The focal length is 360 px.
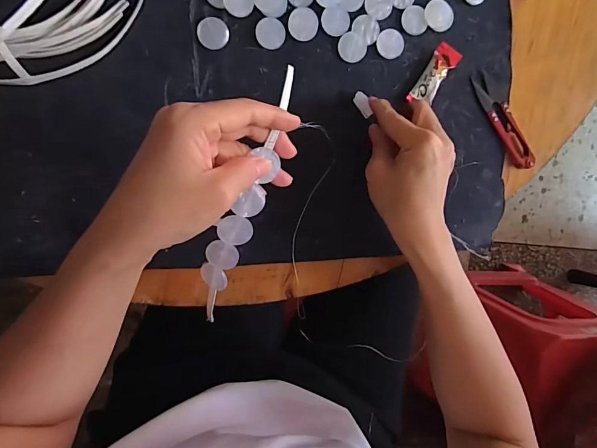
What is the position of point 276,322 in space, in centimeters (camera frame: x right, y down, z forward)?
(-3.2, 14.9, 55.1)

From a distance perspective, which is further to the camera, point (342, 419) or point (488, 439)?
point (342, 419)

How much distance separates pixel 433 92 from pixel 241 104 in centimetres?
20.5

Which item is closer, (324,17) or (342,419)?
(324,17)

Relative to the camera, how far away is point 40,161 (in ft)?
1.00

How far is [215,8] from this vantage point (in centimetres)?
31.1

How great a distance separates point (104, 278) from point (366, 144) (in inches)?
9.07

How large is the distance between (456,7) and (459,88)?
7.4 cm

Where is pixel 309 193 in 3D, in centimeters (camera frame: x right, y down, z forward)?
(1.1, -2.7, 32.2)

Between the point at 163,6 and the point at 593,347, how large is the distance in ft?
2.75

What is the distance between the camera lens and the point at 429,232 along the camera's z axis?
0.922ft

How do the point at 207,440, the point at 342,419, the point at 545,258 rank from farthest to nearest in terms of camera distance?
1. the point at 545,258
2. the point at 342,419
3. the point at 207,440

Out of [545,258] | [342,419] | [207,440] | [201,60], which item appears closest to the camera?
[207,440]

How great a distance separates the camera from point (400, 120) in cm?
28.3

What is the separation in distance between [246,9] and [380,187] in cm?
19.0

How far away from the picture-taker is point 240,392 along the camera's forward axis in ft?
1.19

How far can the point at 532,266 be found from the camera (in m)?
1.14

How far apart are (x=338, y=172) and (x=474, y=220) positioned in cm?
14.9

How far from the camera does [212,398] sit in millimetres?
345

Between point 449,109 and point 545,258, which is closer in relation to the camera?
point 449,109

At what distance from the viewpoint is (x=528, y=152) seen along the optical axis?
0.35 m

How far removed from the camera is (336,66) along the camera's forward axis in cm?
32.6

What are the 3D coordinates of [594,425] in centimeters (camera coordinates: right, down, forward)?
(47.3, 32.1, 55.7)
